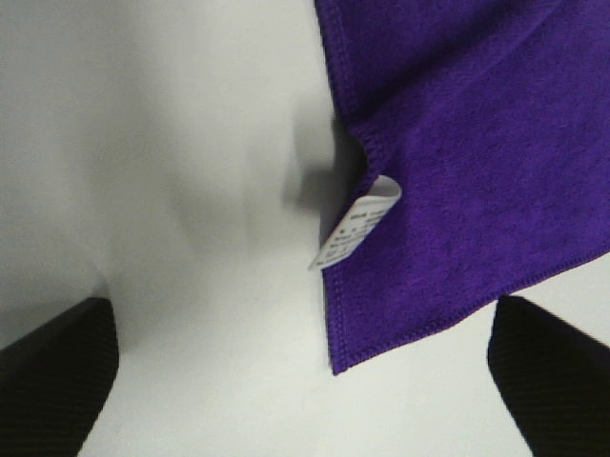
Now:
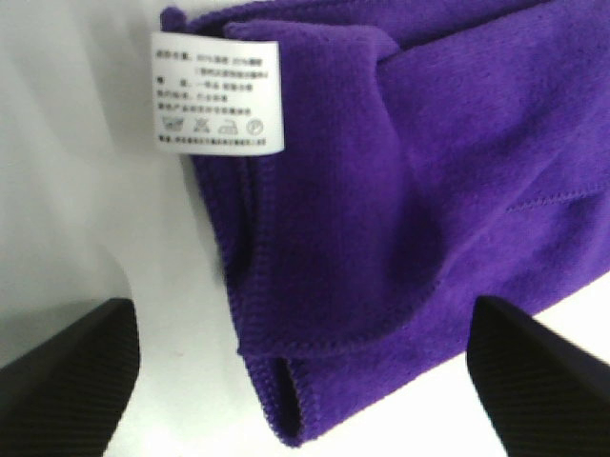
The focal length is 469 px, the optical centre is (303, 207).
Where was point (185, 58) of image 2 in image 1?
moved
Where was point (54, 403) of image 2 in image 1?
on the gripper
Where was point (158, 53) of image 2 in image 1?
moved
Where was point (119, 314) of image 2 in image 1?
on the gripper
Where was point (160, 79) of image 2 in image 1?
moved
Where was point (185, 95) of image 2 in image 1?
moved
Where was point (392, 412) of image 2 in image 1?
out of view
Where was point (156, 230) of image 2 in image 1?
out of view
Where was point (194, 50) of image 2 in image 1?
moved
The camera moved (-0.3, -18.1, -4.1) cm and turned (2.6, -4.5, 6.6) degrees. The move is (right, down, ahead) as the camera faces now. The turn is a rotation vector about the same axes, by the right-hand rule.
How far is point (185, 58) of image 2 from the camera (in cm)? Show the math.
Same point in image 1: it moved, so can't triangulate
Depth ≈ 9.9 cm
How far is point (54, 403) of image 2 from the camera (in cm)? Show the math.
Same point in image 1: it moves with the camera, so can't triangulate
Depth ≈ 8.3 cm
